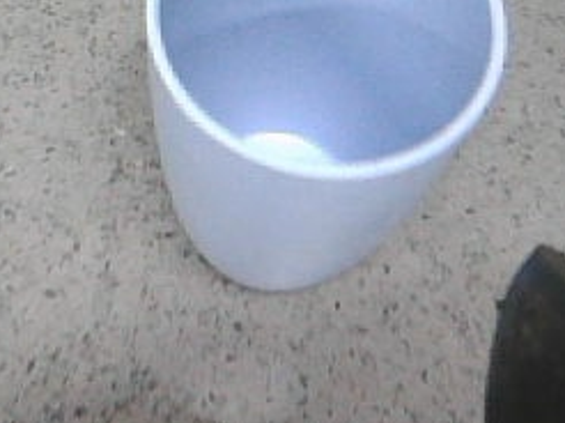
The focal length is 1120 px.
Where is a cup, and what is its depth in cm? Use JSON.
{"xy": [329, 14], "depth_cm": 29.9}
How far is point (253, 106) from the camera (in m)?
0.336
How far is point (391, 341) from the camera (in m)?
0.319
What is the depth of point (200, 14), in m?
0.282
